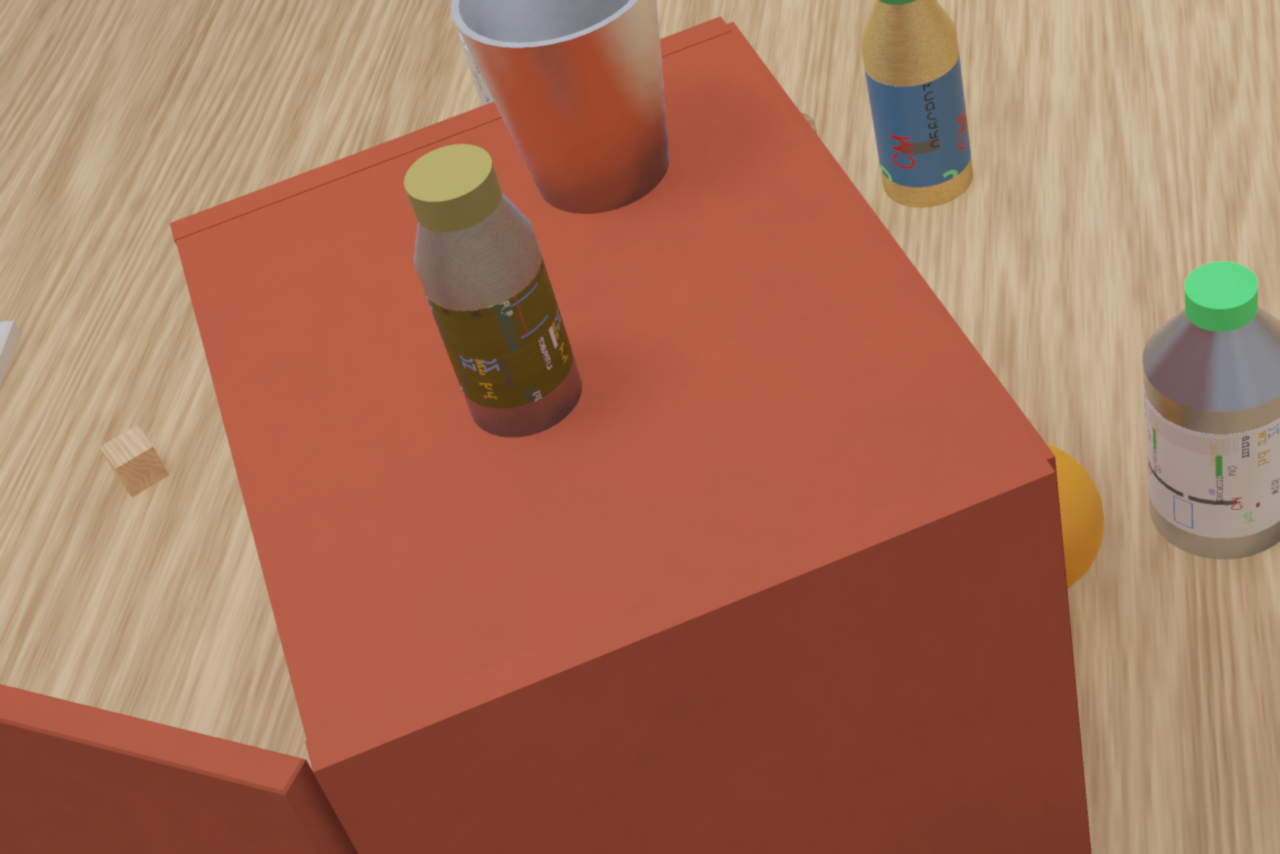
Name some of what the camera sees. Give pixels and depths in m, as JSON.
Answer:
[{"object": "cup", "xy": [576, 93], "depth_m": 0.740}, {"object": "cube", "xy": [134, 461], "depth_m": 1.082}]

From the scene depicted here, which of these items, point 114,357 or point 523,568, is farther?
point 114,357

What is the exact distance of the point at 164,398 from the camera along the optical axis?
1.15 metres

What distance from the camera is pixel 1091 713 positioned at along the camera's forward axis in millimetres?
862

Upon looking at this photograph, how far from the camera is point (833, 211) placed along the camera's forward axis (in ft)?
2.49

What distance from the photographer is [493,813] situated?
660mm

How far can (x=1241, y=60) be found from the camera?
3.806ft

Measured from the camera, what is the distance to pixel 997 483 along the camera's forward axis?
644 millimetres

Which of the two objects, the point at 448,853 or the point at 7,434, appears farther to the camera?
the point at 7,434

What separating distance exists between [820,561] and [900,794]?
137 mm

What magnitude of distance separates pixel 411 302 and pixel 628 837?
22.7 cm

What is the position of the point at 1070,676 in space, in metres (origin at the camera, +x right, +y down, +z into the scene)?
(0.156, 0.091, 0.717)

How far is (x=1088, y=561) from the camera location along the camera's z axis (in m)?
0.88

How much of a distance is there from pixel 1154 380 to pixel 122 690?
525mm

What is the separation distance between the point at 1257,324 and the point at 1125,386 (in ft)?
0.53

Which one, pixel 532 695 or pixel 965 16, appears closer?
pixel 532 695

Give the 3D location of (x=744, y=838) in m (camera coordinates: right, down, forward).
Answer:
(0.038, 0.149, 0.715)

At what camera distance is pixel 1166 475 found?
0.89 metres
